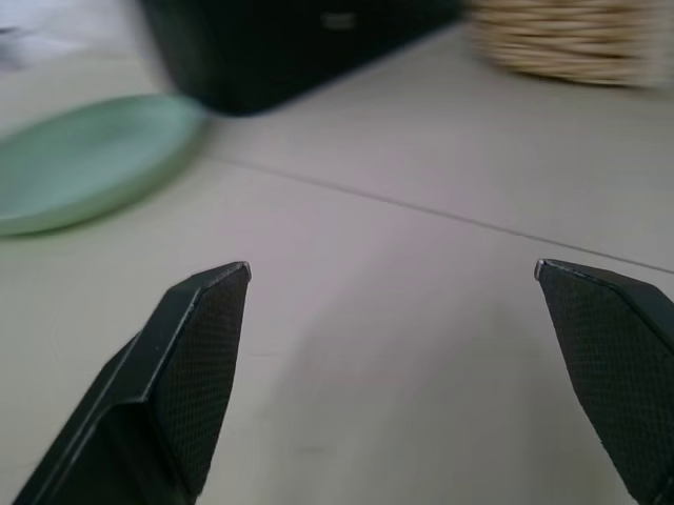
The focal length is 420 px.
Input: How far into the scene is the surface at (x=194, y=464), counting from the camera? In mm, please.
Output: 68 millimeters.
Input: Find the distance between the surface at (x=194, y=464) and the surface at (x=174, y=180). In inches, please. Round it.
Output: 10 inches.
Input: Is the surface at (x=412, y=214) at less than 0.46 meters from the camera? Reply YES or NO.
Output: YES.
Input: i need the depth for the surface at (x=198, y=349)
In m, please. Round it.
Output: 0.07 meters.
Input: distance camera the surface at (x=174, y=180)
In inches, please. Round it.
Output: 12 inches.
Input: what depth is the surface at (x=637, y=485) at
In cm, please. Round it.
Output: 7 centimeters.
